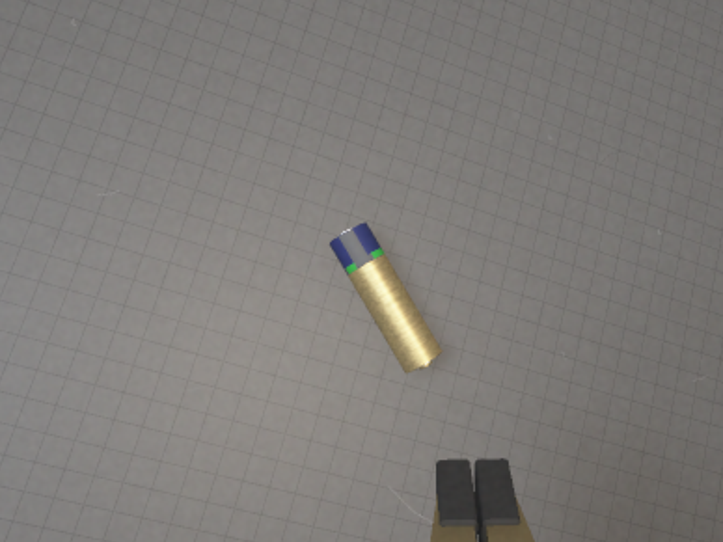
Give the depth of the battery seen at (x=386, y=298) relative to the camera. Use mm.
235mm.
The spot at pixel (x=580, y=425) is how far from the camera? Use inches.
10in.
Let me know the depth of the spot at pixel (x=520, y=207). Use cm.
26cm.
